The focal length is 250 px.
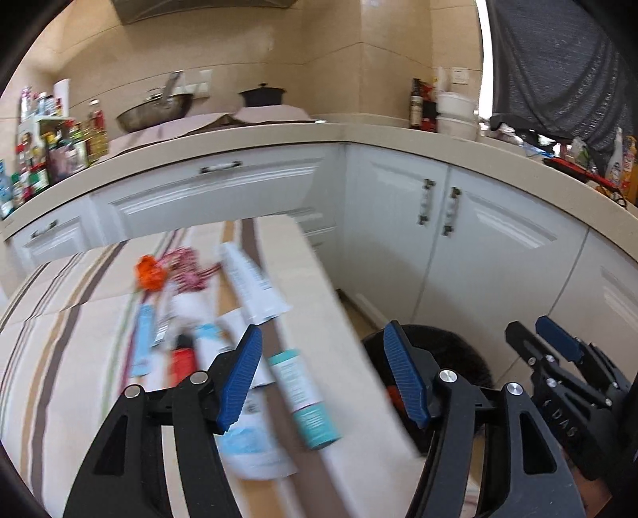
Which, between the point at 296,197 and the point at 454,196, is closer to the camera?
the point at 454,196

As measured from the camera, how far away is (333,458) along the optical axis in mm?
125

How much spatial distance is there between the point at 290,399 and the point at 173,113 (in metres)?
0.879

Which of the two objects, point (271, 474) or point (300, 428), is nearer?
point (271, 474)

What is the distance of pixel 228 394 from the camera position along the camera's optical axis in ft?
0.230

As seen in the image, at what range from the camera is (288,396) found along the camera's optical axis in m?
0.161

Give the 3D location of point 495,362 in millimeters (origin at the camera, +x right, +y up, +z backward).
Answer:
(435, -239, -471)

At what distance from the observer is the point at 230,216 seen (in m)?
0.682

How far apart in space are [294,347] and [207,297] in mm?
125

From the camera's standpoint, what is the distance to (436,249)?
0.576 metres

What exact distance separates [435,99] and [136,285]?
1.142 m

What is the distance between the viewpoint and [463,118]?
0.692 metres

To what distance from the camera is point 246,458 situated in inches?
4.10

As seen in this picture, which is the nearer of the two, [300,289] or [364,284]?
[300,289]

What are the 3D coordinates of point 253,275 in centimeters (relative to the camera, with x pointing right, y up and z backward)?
(-7.9, -0.8, -27.0)

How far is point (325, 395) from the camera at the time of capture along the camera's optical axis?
0.168m

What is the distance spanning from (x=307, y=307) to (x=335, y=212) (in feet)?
2.219

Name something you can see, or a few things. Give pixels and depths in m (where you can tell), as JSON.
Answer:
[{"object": "cloth-covered table", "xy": [71, 302]}, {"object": "teal-capped tube", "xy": [304, 398], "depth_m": 0.157}, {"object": "long white tube", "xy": [253, 285], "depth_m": 0.257}, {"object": "orange crumple", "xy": [149, 273], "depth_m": 0.251}]
